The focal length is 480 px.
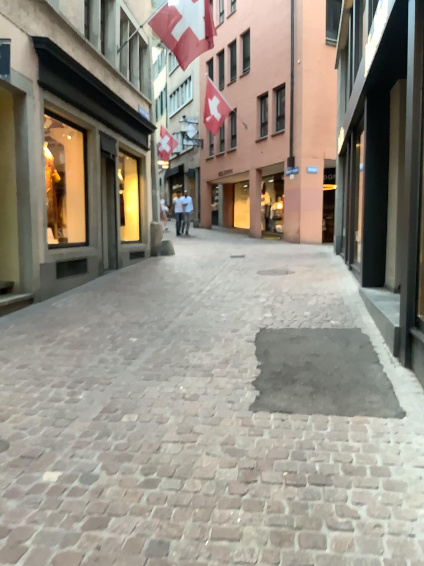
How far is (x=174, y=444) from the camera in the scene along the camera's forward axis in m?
2.58

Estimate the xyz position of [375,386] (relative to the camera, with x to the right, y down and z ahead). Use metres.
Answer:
(1.12, 0.75, 3.25)

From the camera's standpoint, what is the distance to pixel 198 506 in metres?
2.04

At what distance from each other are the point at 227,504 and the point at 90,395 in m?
1.52

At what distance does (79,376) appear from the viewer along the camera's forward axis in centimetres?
363

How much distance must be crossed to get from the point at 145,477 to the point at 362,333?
287 centimetres

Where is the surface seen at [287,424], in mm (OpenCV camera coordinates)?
(441, 857, 2762)

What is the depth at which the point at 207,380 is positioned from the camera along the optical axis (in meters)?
3.49

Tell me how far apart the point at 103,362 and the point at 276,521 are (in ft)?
7.64

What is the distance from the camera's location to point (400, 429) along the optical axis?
8.72 feet

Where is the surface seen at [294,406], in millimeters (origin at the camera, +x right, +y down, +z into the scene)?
(521, 818, 2996)

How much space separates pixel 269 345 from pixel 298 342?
10.7 inches

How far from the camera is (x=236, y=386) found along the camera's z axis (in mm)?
3354

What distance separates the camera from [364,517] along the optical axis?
1935 millimetres

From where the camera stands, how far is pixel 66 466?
2.40 meters

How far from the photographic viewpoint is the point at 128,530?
1.90 metres

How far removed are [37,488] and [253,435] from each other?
1.14 metres
